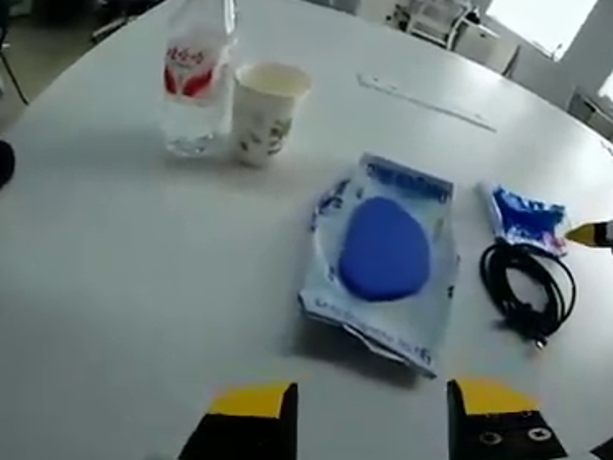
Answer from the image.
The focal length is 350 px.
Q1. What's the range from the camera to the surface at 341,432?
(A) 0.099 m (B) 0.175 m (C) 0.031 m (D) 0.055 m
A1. (B)

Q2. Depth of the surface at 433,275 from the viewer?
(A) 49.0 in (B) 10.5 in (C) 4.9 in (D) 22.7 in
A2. (B)

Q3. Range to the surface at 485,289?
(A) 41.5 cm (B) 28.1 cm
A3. (B)

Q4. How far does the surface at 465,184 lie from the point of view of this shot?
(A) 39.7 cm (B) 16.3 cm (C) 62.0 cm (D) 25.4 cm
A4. (A)

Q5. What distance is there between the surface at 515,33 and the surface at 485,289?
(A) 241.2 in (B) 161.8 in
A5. (B)

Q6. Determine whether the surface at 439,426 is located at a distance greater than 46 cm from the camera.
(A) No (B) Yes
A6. (A)

